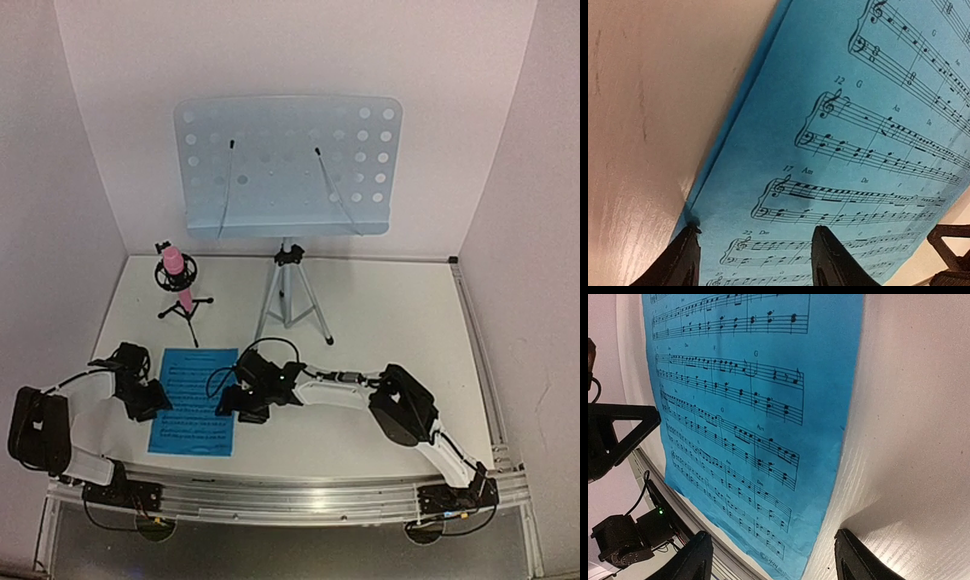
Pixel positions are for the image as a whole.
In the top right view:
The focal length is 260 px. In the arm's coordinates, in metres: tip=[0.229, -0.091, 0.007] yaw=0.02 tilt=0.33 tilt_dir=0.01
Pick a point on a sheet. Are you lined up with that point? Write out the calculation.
Sheet: pixel (887, 80)
Going straight down, the gripper lands at: (751, 228)
Error right in the image ≈ 0.052 m
Error up in the image ≈ 0.058 m
Image right, in the arm's axes = (cos(yaw), sin(yaw)) = (cos(0.02), sin(0.02)) = (1.000, 0.020)
Image up, in the arm's axes = (-sin(yaw), cos(yaw)) = (-0.020, 1.000)
Move = error right * image right + error up * image up = 0.052 * (1.000, 0.020) + 0.058 * (-0.020, 1.000) = (0.051, 0.059) m
Goal = tip + move = (0.229, -0.091) + (0.051, 0.059) = (0.280, -0.032) m
Length of the move = sqrt(0.051^2 + 0.059^2) = 0.078 m
Lined up (within 0.02 m)? 0.078 >= 0.02, so no
